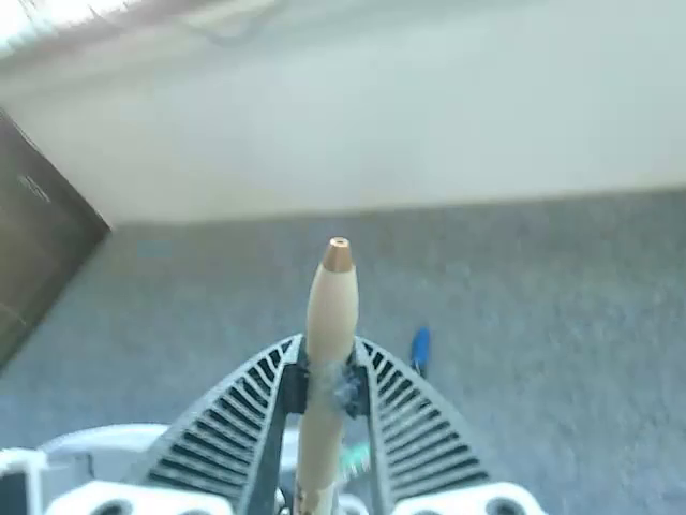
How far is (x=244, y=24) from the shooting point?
0.434 meters

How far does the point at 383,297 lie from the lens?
511 mm

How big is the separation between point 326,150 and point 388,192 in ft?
0.301

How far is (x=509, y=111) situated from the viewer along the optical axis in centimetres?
47.7

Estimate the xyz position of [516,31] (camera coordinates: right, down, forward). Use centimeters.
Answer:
(13.8, -19.5, 41.8)

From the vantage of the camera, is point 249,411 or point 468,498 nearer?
point 468,498

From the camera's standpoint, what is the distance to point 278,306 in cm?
55.3

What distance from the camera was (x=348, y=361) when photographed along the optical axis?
0.415ft

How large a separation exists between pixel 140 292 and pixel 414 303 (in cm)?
38.8

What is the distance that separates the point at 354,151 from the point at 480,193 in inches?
6.09

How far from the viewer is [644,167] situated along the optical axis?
0.487 m

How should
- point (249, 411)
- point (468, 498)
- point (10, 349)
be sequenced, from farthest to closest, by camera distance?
1. point (10, 349)
2. point (249, 411)
3. point (468, 498)

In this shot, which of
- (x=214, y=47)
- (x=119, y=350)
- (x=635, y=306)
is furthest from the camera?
(x=119, y=350)

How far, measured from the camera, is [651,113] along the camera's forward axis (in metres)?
0.444

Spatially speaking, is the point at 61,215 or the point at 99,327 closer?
the point at 99,327

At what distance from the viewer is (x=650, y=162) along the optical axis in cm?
48.1

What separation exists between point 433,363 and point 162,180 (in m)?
0.464

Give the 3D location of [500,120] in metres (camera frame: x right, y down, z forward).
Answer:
(0.144, -0.138, 0.487)

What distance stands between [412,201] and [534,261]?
0.174 m

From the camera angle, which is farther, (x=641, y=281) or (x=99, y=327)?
(x=99, y=327)

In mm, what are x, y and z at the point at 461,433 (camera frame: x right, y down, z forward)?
(20, 34, 93)

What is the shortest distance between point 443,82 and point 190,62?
26.6 cm

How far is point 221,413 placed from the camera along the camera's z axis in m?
0.099
